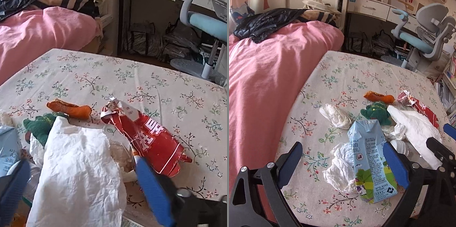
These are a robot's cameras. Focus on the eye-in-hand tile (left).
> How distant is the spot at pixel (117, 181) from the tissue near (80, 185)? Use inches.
~1.1 in
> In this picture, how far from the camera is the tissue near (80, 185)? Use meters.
0.113 m, roughly.
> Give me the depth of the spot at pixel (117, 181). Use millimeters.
121 mm.
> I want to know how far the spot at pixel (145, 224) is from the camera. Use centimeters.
The spot at pixel (145, 224) sits about 10.6 cm away.
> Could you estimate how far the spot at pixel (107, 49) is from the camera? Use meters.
Roughly 1.169 m from the viewpoint.
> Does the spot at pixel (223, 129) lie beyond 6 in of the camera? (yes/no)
Yes
